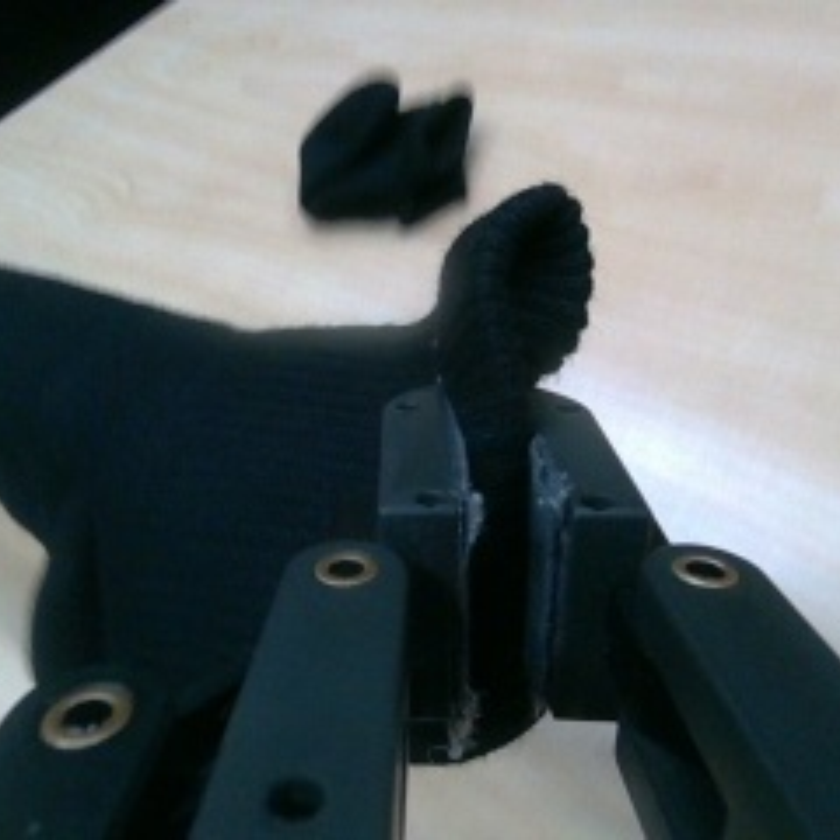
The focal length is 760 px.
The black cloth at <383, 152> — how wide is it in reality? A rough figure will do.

0.08 metres

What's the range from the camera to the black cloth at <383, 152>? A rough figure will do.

0.34 metres

